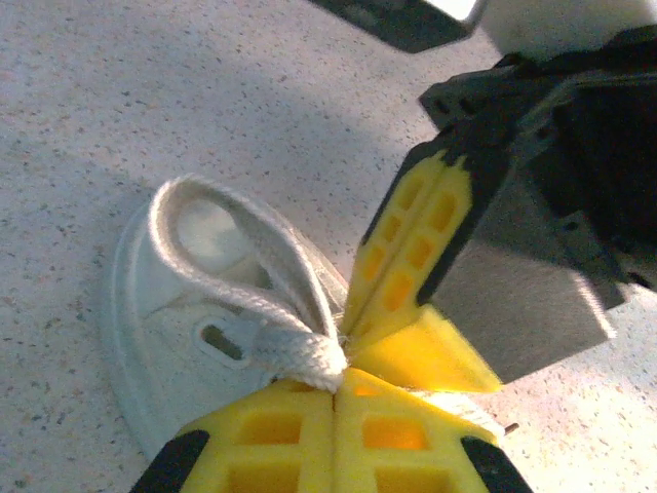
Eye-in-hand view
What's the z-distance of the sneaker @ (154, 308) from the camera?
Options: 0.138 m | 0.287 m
0.138 m
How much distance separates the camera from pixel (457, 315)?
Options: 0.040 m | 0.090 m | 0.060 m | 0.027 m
0.090 m
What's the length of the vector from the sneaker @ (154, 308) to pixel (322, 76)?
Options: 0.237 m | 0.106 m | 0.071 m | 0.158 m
0.237 m
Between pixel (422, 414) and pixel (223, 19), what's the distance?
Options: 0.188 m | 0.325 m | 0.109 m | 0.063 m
0.325 m
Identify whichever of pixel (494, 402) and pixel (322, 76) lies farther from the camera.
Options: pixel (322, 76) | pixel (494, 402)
pixel (322, 76)
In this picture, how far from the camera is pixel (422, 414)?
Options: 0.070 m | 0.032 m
0.070 m
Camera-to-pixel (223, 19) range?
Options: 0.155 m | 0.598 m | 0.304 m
0.304 m
